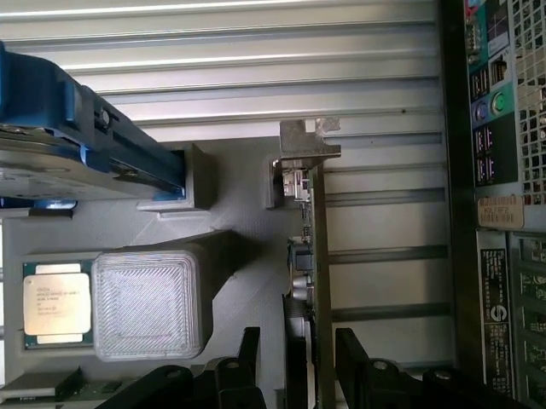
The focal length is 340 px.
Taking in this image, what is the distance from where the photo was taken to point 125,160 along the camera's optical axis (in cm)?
11.5

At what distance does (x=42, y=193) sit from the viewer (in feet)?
0.58

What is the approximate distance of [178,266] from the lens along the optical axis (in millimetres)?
84

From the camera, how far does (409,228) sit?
227 mm

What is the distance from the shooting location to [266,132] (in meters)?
0.23

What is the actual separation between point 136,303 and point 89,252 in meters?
0.15

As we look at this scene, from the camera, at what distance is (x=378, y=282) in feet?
0.74

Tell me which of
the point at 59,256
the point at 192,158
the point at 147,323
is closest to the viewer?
the point at 147,323

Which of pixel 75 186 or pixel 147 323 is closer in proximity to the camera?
pixel 147 323

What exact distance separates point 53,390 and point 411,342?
22.3cm

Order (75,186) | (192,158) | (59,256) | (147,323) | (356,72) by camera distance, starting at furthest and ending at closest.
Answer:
(356,72)
(59,256)
(192,158)
(75,186)
(147,323)

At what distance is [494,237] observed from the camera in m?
0.21

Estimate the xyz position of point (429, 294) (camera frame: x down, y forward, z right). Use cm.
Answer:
(5.8, 22.5, 10.6)

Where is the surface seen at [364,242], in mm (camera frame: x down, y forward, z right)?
(23, 227, 63)

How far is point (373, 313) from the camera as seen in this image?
226 mm

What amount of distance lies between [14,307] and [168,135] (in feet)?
0.49

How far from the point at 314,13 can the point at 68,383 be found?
0.950 ft

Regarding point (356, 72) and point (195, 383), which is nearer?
point (195, 383)

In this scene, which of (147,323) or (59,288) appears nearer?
(147,323)

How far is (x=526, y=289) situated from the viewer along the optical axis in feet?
0.63

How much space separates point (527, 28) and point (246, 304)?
21.5 centimetres

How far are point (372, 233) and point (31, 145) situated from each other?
0.637ft

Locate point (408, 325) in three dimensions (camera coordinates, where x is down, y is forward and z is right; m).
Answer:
(0.079, 0.225, 0.092)
